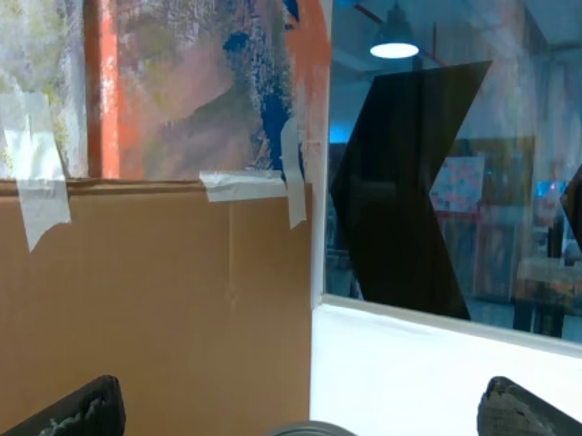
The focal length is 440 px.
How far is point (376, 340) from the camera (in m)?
0.827
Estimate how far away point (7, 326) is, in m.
0.457
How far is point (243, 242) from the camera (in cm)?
72.1
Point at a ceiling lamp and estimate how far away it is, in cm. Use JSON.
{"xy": [394, 46], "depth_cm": 79.1}
